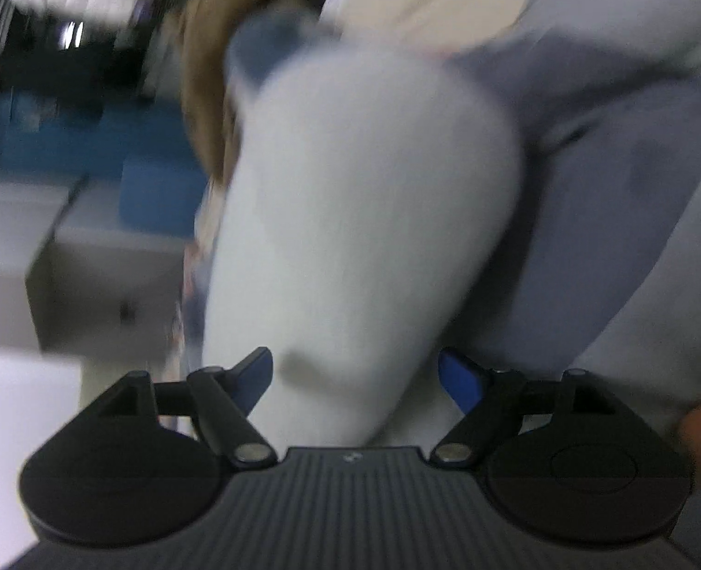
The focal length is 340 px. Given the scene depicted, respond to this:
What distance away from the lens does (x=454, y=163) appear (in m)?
0.103

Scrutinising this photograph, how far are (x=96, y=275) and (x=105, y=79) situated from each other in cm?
109.0

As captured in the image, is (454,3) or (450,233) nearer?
(450,233)

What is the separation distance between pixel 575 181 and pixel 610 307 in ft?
0.149

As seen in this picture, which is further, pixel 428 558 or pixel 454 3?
pixel 454 3

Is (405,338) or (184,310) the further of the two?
(184,310)

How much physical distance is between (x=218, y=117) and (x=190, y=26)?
0.149m

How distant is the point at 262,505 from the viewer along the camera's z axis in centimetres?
4.4

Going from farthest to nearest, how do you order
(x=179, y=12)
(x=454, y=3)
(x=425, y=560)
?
(x=179, y=12), (x=454, y=3), (x=425, y=560)

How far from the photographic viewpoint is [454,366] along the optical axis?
11.1 centimetres

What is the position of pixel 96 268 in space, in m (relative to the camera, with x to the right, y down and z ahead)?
(-1.438, -0.080, 1.555)

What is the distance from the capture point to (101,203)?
1756 mm

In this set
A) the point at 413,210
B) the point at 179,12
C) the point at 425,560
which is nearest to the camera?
the point at 425,560

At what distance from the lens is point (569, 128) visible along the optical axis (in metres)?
0.097

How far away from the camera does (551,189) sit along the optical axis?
0.108m

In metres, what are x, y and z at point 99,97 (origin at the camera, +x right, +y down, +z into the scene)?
(-1.140, -0.832, 1.063)

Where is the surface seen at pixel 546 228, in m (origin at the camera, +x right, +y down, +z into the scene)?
(0.072, -0.020, 0.110)

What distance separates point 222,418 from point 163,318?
2.160 m

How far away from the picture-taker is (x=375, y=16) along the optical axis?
0.673 ft

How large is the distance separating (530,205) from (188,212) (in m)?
1.805

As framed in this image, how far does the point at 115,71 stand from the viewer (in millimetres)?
1035

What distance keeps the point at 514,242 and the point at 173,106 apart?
2662 millimetres

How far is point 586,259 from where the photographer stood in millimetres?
96
